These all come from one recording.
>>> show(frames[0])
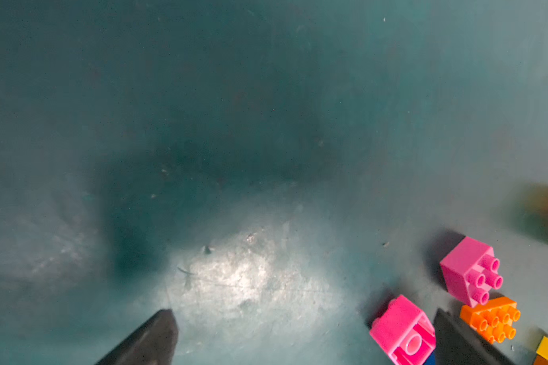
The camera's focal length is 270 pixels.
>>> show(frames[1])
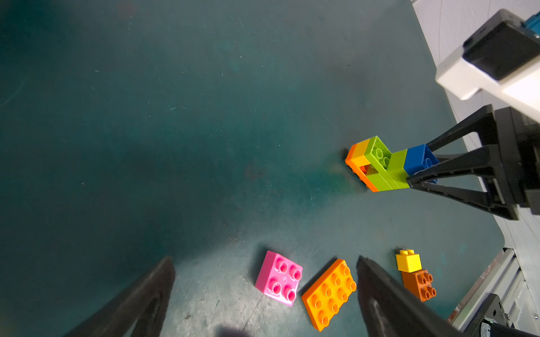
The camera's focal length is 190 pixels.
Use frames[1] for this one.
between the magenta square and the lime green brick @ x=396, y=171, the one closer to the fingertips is the magenta square.
